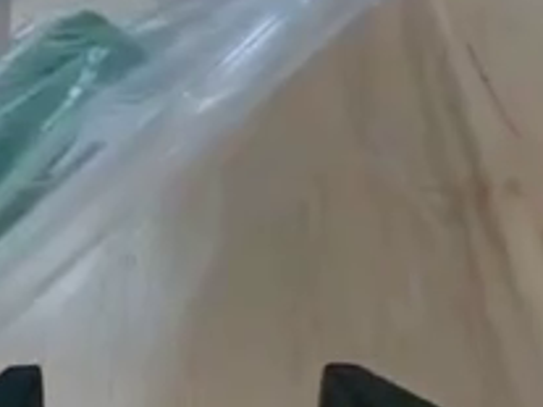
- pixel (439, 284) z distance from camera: 9 inches.
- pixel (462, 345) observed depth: 8 inches.
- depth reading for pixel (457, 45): 10 inches.
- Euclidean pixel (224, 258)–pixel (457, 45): 4 inches.
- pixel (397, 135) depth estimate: 10 inches.
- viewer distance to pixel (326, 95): 11 inches.
